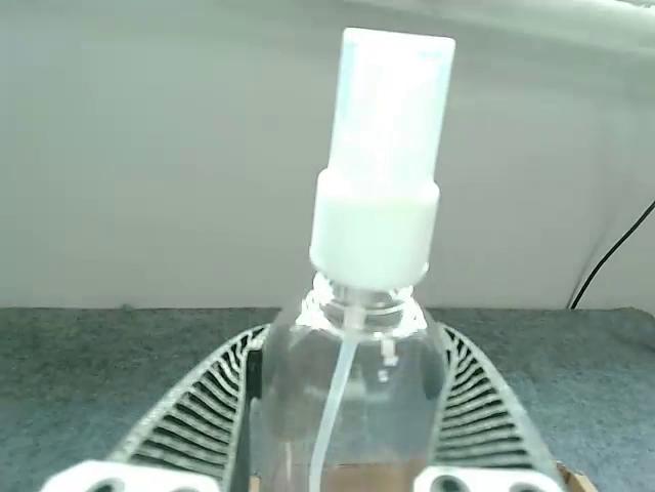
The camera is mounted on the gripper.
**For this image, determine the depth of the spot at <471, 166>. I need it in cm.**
38.3cm.

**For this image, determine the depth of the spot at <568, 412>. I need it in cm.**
32.0cm.

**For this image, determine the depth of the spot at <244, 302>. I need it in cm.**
39.2cm.

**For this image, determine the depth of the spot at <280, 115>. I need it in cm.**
33.7cm.

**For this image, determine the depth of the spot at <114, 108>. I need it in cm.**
31.3cm.

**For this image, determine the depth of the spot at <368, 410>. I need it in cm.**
10.0cm.

